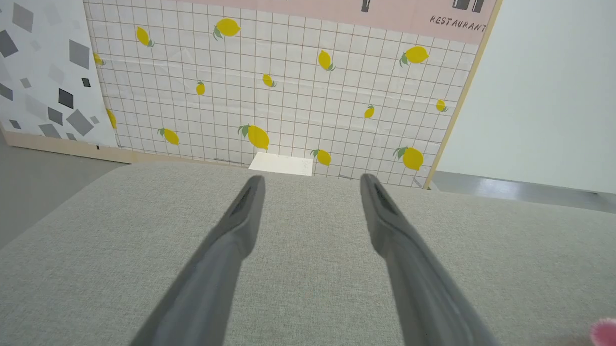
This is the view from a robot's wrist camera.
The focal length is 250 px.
1. How far away from the viewer does the spot at pixel <462, 121> sit?
Somewhere near 102.2 cm.
2. How far away from the viewer does the spot at pixel <358, 307> sit?
Somewhere near 23.0 cm.
3. How far away from the viewer does the spot at pixel <110, 145> sit?
Somewhere near 96.0 cm.
